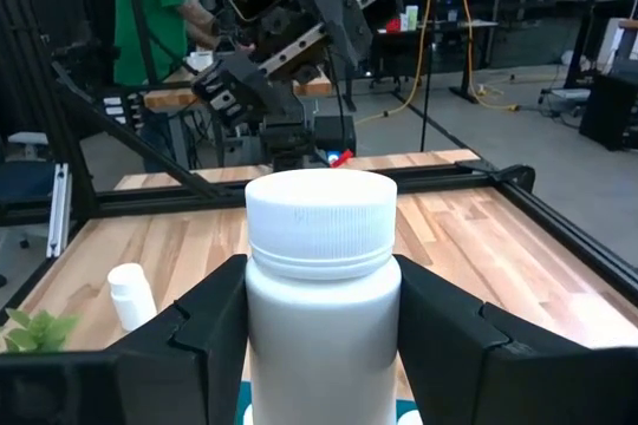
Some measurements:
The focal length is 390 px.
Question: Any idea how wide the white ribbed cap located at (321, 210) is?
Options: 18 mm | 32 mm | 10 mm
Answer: 32 mm

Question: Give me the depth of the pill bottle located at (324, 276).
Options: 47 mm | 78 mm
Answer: 78 mm

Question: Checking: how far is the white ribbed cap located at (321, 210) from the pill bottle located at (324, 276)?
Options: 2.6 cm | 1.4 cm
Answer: 1.4 cm

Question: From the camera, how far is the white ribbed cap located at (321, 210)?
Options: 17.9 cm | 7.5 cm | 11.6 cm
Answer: 7.5 cm

